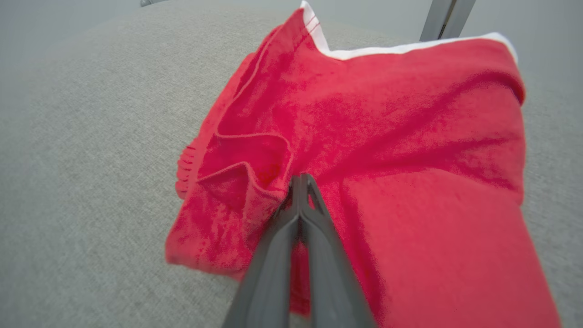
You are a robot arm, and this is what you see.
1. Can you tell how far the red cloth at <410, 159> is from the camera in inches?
4.3 in.
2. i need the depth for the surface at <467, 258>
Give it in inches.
I'd say 3.4 in.
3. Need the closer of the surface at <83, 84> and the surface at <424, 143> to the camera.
Closer: the surface at <424, 143>
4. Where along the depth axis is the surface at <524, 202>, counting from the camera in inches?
Roughly 4.7 in from the viewpoint.
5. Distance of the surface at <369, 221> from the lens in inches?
Around 3.8 in.
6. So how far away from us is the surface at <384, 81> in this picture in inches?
Estimated at 4.2 in.
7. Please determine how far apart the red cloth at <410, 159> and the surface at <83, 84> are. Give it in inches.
It comes to 12.5 in.
